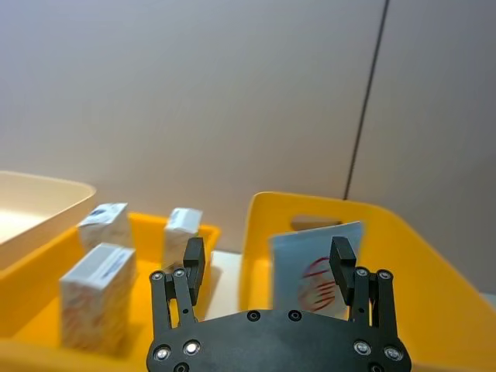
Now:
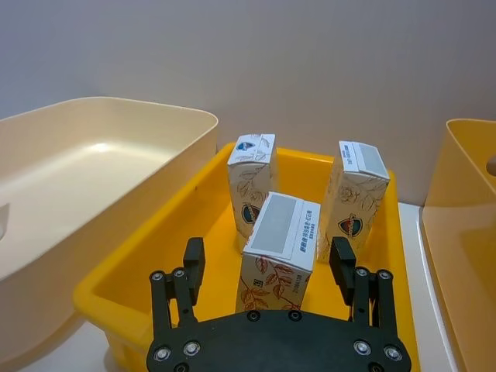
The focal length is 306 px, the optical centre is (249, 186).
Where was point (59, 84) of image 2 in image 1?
out of view
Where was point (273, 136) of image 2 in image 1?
[124, 204]
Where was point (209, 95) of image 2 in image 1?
[91, 171]
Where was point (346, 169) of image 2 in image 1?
[167, 227]
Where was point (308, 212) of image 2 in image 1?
[121, 256]
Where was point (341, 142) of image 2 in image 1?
[176, 209]
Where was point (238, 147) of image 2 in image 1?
[93, 212]
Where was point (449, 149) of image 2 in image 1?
[252, 213]
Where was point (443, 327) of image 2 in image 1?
hidden
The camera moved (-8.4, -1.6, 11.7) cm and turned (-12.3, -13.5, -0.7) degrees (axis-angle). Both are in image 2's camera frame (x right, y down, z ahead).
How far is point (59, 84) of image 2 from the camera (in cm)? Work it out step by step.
Same point in image 1: out of view, so can't triangulate
Depth by eye ≈ 49.9 cm
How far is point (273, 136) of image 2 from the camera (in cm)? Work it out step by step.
Same point in image 1: (124, 204)
Lens distortion: small
Without the rotation = (124, 204) rotated by (12.3, 13.5, 0.7) degrees = (202, 138)
Shift in x = 202 - 273 = -71 px
Pixels from centre = 202 - 249 = -47 px
Depth = (focal length * move right - pixels from centre * move ahead) / shift = (306 * (-8.4) - (-47) * 11.7) / (-71) = (-2570.4 - (-549.9)) / (-71) = -2020.5 / (-71) = 28.5 cm
